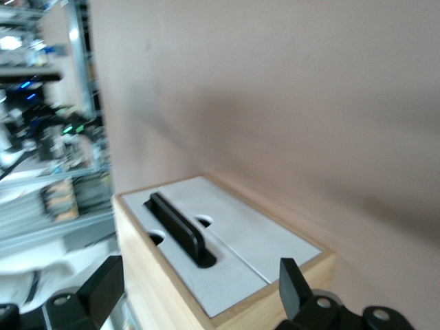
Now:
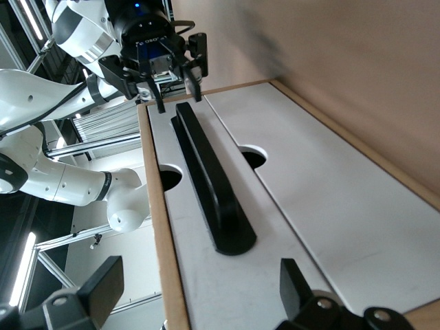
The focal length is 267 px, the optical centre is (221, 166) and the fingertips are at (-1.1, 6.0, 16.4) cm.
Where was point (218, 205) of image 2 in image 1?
[197, 243]
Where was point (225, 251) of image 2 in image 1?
[203, 267]
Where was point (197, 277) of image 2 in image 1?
[191, 280]
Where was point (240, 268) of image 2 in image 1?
[212, 272]
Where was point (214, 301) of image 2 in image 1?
[203, 287]
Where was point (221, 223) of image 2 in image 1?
[198, 254]
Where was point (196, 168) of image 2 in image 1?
[176, 228]
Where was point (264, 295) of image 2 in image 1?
[227, 280]
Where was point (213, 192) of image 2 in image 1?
[193, 237]
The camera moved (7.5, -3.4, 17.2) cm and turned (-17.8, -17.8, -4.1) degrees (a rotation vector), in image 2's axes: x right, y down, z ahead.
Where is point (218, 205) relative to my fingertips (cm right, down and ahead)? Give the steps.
Same point in image 1: (197, 243)
Lens distortion: small
Corrected for the turn = (197, 243) rotated by (17.8, 17.8, 4.1) degrees = (278, 159)
Parallax in x = 278 - 218 = 60 px
Pixels from centre = 278 - 221 = 57 px
Depth = (focal length · move right - pixels from centre · move ahead) / parallax = (267 · 7.5 - 57 · 17.2) / 60 = (2002.5 - 980.4) / 60 = 1022.1 / 60 = 17.0 cm
Right of the camera = (x - centre x) · depth / focal length = (218 - 221) · 17.0 / 267 = -0.2 cm
Down from the camera = (y - centre y) · depth / focal length = (205 - 166) · 17.0 / 267 = 2.5 cm
From the fingertips = (right, down, depth) - fingertips = (-0.2, 2.5, 17.0) - (-1.1, 6.0, 16.4) = (0.9, -3.5, 0.6) cm
Between the fingers? no
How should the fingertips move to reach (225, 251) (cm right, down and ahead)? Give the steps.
Same point in image 1: (203, 267)
Lens distortion: small
Corrected for the turn = (203, 267) rotated by (17.8, 17.8, 4.1) degrees = (282, 182)
Parallax in y = 182 - 251 = -69 px
Pixels from centre = 182 - 166 = 16 px
Depth = (focal length · move down - pixels from centre · move ahead) / parallax = (267 · (-3.4) - 16 · 17.2) / (-69) = (-907.8 - 275.2) / (-69) = -1183 / (-69) = 17.1 cm
Right of the camera = (x - centre x) · depth / focal length = (225 - 221) · 17.1 / 267 = 0.3 cm
Down from the camera = (y - centre y) · depth / focal length = (251 - 166) · 17.1 / 267 = 5.4 cm
From the fingertips = (right, down, depth) - fingertips = (0.3, 5.4, 17.1) - (-1.1, 6.0, 16.4) = (1.4, -0.6, 0.7) cm
Between the fingers? maybe
